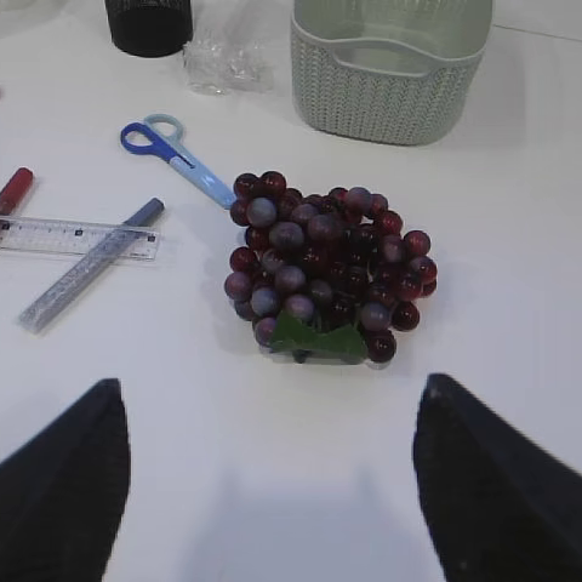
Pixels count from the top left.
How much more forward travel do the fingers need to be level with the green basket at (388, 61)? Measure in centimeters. 37.6 cm.
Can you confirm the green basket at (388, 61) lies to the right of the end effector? Yep.
